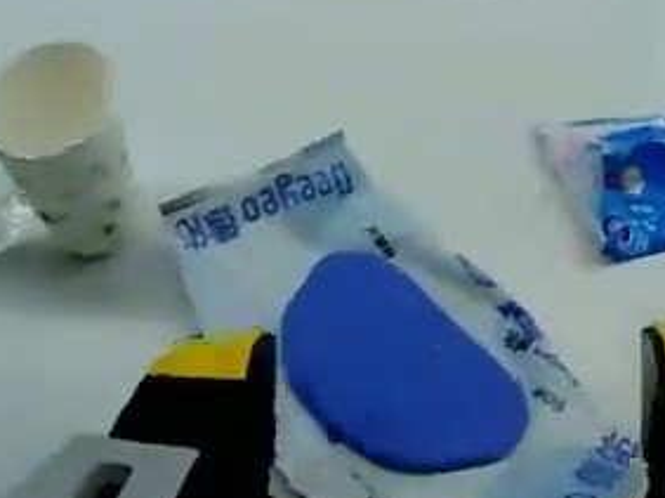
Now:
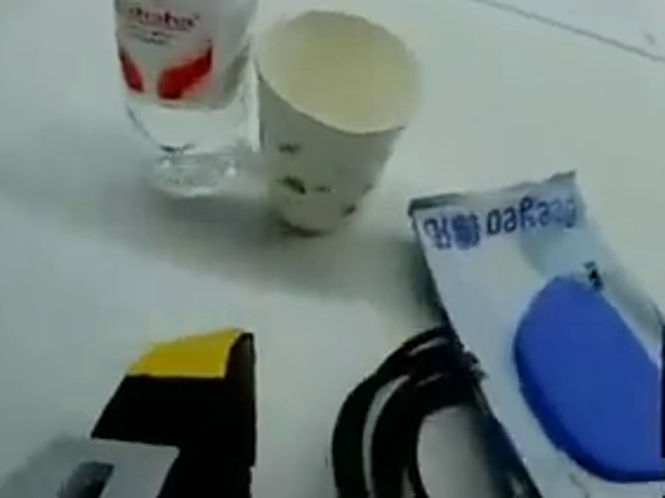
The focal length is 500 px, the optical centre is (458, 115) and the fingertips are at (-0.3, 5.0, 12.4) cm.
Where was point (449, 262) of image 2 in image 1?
[206, 260]
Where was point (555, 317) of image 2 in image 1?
[330, 298]
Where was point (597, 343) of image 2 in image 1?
[388, 318]
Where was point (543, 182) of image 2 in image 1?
[298, 155]
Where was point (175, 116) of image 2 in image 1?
out of view
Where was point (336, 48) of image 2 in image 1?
[23, 81]
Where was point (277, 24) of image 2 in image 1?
[3, 71]
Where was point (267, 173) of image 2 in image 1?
[33, 211]
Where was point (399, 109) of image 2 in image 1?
[88, 121]
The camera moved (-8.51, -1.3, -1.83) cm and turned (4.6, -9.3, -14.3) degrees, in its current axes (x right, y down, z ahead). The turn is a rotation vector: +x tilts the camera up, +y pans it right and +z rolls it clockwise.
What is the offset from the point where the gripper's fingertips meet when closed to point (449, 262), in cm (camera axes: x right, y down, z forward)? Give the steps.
Match in image 1: (206, 260)
Lens distortion: too large to triangulate
Depth ≈ 21.6 cm
Right of the camera ≈ -0.4 cm
Down from the camera ≈ 6.6 cm
From the fingertips = (right, down, depth) - fingertips = (-0.4, 6.6, 21.6) - (-0.3, 5.0, 12.4) = (-0.1, 1.6, 9.2) cm
Would the fingertips close on that exact spot? no
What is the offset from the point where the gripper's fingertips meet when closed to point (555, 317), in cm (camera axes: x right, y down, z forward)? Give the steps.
Match in image 1: (330, 298)
Lens distortion: too large to triangulate
Depth ≈ 20.7 cm
Right of the camera ≈ 4.3 cm
Down from the camera ≈ 9.0 cm
From the fingertips = (right, down, depth) - fingertips = (4.3, 9.0, 20.7) - (-0.3, 5.0, 12.4) = (4.6, 4.0, 8.3) cm
Would the fingertips close on that exact spot? no
